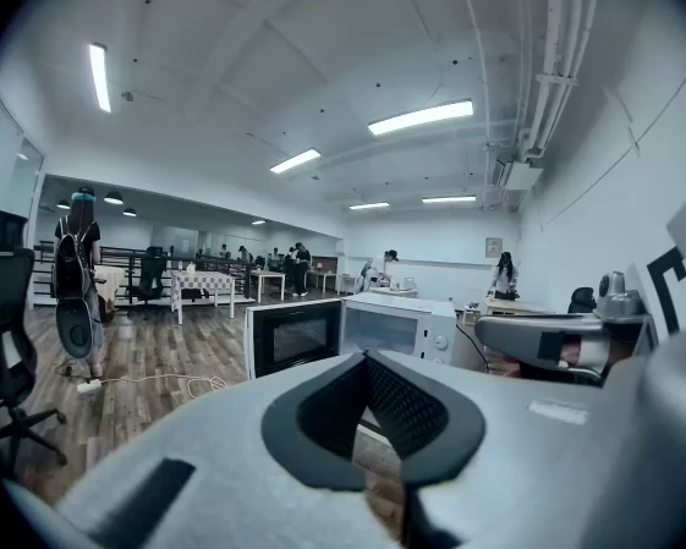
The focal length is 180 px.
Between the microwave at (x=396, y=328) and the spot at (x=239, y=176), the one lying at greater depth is the spot at (x=239, y=176).
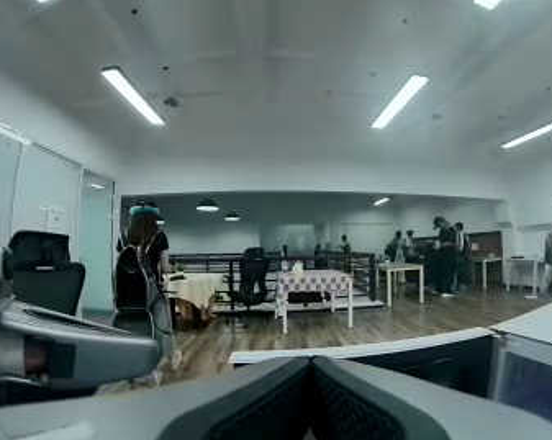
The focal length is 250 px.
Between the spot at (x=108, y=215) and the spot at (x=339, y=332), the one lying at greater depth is the spot at (x=108, y=215).
